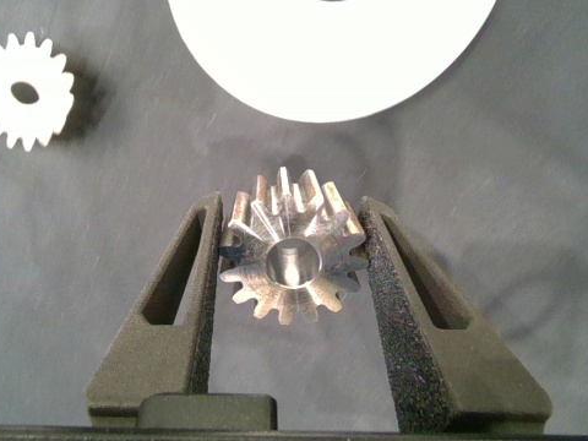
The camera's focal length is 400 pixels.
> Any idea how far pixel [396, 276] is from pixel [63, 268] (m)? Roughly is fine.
0.17
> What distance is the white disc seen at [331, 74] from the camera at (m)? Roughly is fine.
0.17
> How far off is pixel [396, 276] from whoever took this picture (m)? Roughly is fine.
0.09
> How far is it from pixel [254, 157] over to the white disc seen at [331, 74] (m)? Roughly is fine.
0.05
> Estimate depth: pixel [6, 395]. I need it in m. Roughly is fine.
0.20
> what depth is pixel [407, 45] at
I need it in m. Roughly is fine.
0.17
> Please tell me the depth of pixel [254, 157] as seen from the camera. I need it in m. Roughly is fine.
0.18
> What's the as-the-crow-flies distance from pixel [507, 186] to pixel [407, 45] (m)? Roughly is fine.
0.08
